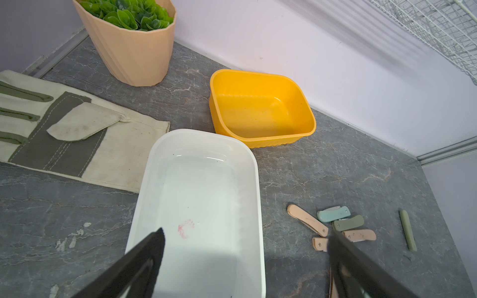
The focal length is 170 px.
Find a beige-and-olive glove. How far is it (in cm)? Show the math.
Location: (77, 134)
Edge pixels: (64, 176), (86, 92)
Apparent size = √((86 − 64)² + (176 − 92)²) = 87 px
Actual size ≈ 13.2 cm
Depth = focal length × actual size ÷ apparent size = 170 × 13.2 ÷ 87 = 25.8 cm
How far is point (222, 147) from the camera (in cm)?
30.1
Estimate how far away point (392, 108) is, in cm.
54.5
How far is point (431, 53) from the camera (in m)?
0.411
